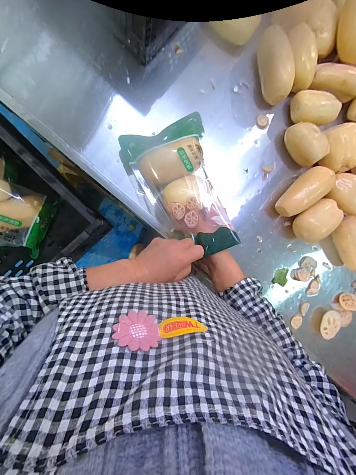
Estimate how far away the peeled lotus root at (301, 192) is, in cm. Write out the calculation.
Endpoints: (276, 212), (332, 171)
Physical size ≈ 16.1 cm
Apparent size = √((332 − 276)² + (212 − 171)²) = 69 px
Focal length ≈ 210 px
Distance = focal length × physical size ÷ apparent size = 210 × 16.1 ÷ 69 = 49.0 cm
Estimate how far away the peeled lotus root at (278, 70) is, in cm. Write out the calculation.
Endpoints: (269, 26), (281, 102)
Physical size ≈ 17.5 cm
Apparent size = √((281 − 269)² + (102 − 26)²) = 77 px
Distance = focal length × physical size ÷ apparent size = 210 × 17.5 ÷ 77 = 47.7 cm
